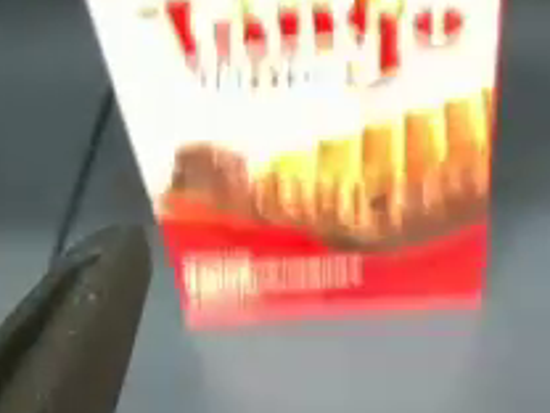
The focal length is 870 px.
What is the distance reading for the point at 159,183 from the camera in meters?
0.262

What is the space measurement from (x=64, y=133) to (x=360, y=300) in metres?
0.157

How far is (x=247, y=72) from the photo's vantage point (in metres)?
0.238

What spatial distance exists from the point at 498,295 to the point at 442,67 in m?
0.089

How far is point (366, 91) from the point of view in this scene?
239 millimetres

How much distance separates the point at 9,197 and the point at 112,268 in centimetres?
24.7

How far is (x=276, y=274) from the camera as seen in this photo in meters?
0.280

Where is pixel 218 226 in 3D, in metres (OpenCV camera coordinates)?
(-0.016, 0.006, 0.270)

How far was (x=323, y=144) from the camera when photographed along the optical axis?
0.250m

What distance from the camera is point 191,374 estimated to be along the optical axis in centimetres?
27.5

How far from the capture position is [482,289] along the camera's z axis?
281 mm

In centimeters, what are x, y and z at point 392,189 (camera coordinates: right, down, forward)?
(3.6, -0.5, 25.7)

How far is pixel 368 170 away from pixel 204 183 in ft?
0.158

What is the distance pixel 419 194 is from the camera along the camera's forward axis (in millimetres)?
258

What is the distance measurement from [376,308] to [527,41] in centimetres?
18.5

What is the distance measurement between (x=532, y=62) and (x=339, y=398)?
0.673 feet

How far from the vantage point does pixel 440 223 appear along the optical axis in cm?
26.4

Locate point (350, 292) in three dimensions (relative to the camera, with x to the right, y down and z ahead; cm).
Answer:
(2.5, 2.8, 28.4)
